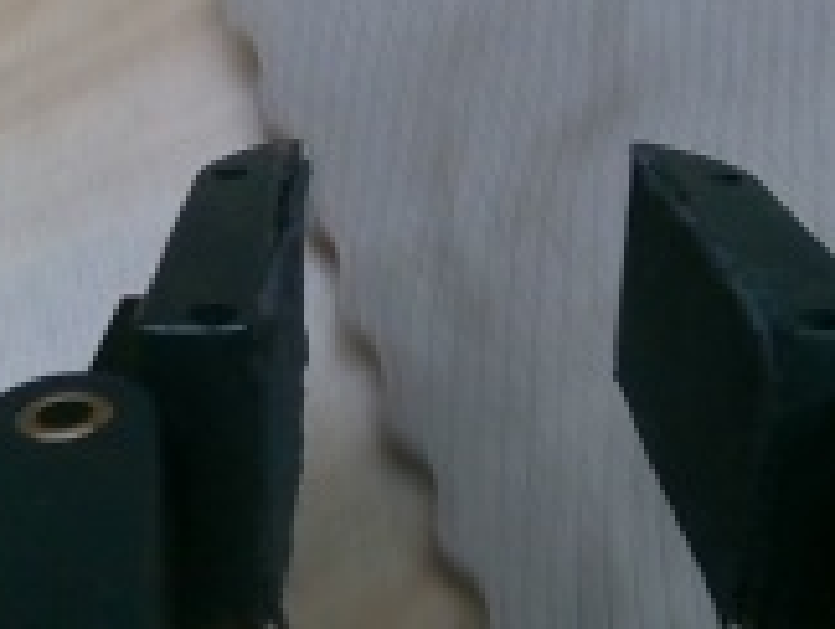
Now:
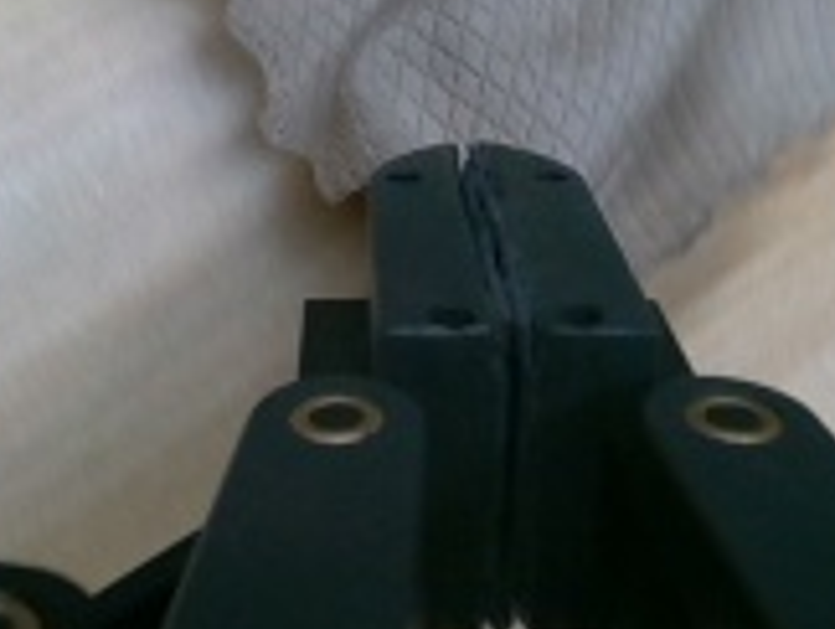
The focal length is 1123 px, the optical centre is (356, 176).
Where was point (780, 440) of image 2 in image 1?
on the gripper
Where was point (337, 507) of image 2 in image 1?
on the gripper
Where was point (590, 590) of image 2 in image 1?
on the gripper
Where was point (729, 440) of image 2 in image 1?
on the gripper
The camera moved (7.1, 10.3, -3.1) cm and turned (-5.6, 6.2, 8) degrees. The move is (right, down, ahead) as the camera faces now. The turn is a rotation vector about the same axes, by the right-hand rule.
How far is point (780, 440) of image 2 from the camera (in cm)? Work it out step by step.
In image 1: it moves with the camera, so can't triangulate
Estimated depth ≈ 7.0 cm
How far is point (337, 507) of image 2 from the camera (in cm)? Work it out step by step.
In image 1: it moves with the camera, so can't triangulate
Estimated depth ≈ 6.5 cm
